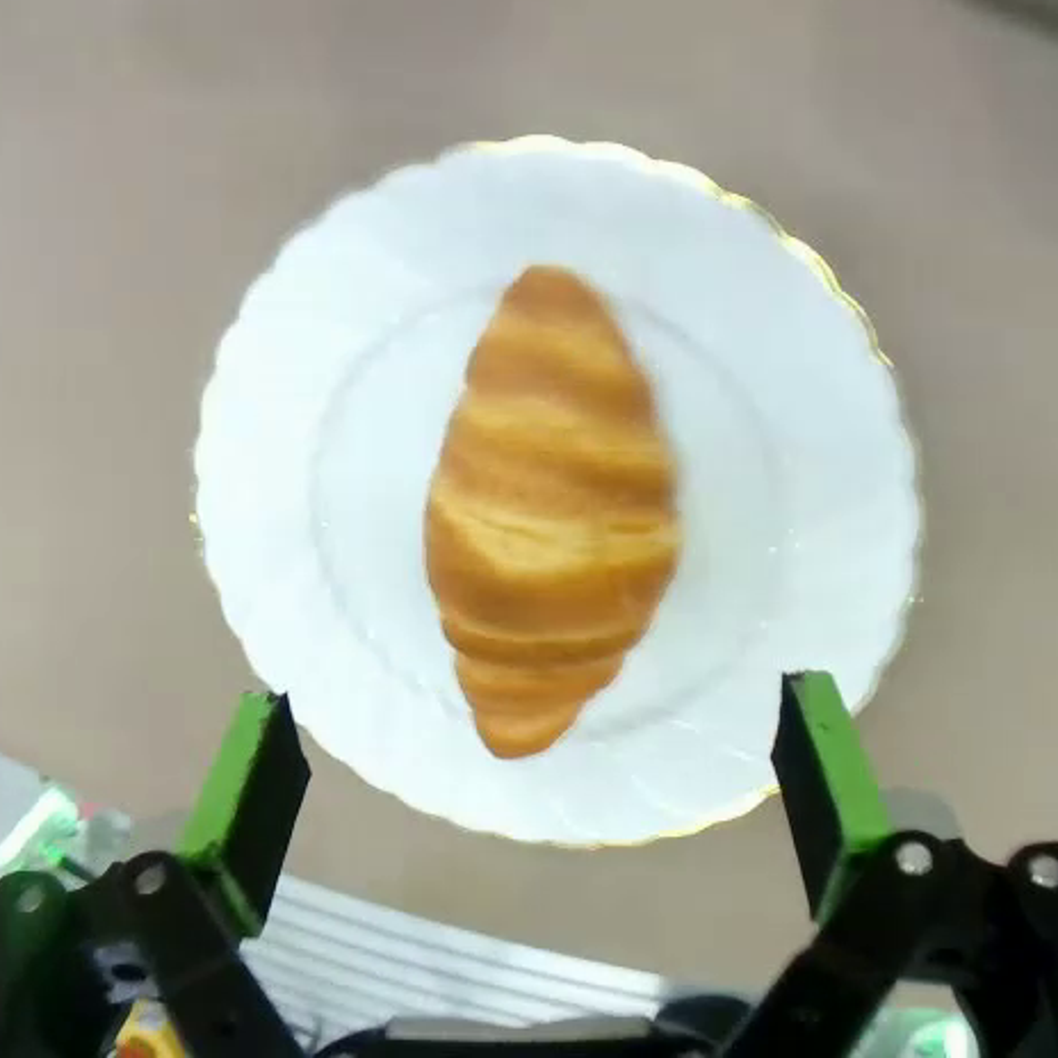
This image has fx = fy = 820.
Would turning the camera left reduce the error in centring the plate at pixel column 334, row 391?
yes

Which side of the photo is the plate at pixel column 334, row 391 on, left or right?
left

